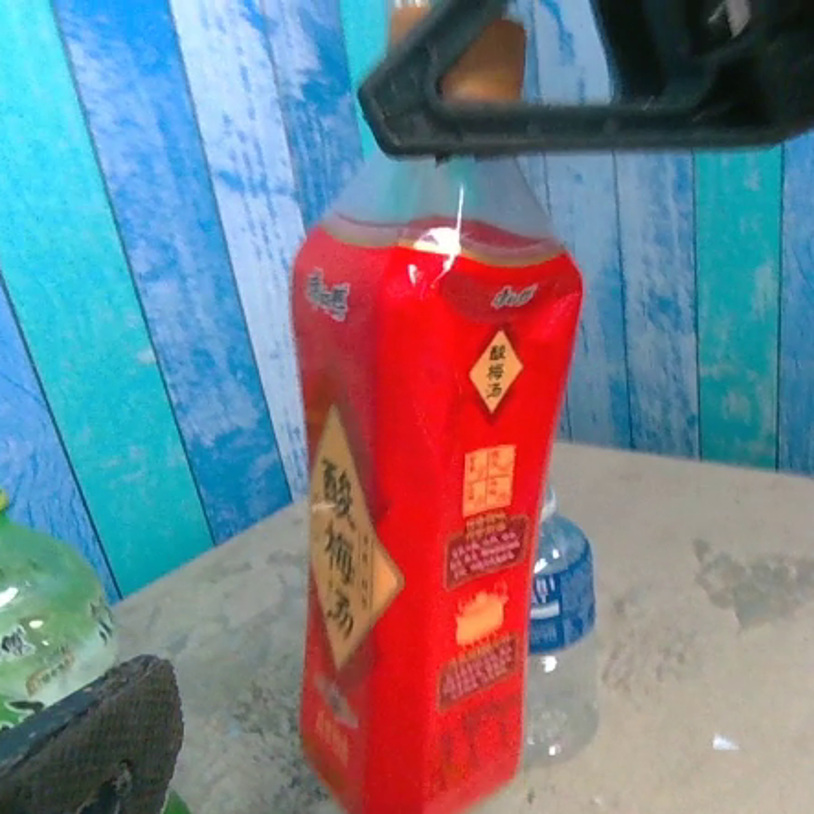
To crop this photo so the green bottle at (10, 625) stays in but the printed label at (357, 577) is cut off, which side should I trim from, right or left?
Right
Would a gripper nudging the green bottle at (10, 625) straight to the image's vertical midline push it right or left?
Right
